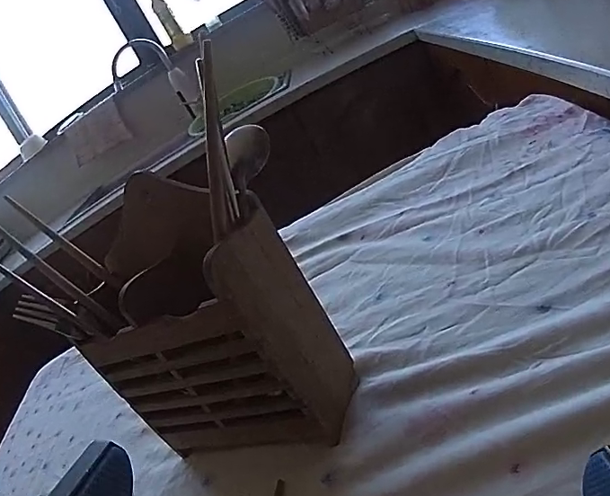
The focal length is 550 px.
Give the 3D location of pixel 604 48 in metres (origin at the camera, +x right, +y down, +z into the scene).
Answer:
(0.307, -0.217, 0.494)

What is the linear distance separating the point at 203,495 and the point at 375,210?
1.090 ft

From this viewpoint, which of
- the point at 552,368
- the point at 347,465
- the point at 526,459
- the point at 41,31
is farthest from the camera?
the point at 41,31

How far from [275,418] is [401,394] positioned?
0.254 feet

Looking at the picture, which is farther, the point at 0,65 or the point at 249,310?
the point at 0,65

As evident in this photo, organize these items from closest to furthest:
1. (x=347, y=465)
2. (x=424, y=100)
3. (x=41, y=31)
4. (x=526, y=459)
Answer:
(x=526, y=459), (x=347, y=465), (x=424, y=100), (x=41, y=31)

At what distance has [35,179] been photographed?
6.468ft

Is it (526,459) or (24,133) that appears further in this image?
(24,133)

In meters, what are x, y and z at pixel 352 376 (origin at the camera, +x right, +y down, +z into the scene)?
(0.030, 0.083, 0.352)

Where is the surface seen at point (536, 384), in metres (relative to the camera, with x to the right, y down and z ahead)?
(0.122, 0.071, 0.268)

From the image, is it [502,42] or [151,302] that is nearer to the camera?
[151,302]

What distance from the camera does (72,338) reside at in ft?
1.115

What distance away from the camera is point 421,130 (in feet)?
4.448

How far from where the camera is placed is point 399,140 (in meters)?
1.370

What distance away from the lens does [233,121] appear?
135.6 cm

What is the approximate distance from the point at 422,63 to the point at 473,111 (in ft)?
0.832

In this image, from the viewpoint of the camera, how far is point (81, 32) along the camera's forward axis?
1931 mm

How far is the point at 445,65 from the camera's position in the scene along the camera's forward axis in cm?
114.5

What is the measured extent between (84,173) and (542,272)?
1.899 m

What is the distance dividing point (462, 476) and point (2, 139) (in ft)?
7.710

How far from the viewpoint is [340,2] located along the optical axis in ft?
5.101

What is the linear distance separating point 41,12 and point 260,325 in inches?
84.43

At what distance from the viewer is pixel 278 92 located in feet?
4.546
